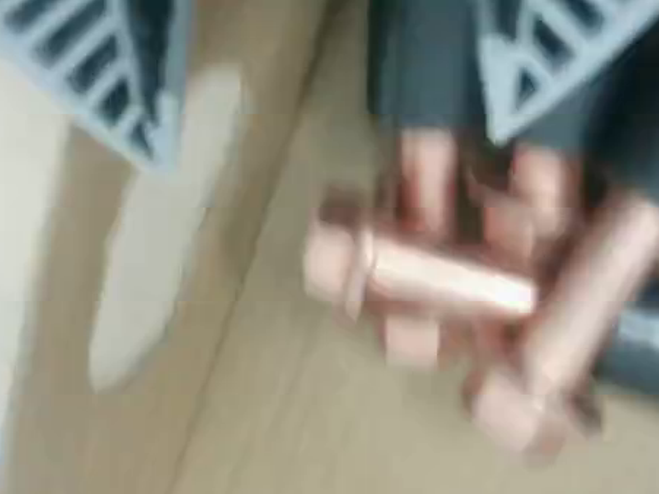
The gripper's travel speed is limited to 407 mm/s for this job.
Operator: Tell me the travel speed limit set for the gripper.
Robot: The gripper's travel speed limit is 407 mm/s.
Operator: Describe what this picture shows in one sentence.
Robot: A blurry close-up shows shiny copper-coloured, bolt-like metal parts and dark pieces on a tan cardboard-like surface, with two grey ribbed gripper fingers at the top.
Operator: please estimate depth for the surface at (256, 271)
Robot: 0.168 meters
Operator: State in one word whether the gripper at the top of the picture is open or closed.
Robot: Open
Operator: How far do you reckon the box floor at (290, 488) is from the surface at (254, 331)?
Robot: 0.041 meters
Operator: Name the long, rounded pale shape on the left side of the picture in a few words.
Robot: A slot-shaped opening in the tan panel
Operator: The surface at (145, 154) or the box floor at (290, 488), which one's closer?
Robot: The surface at (145, 154)
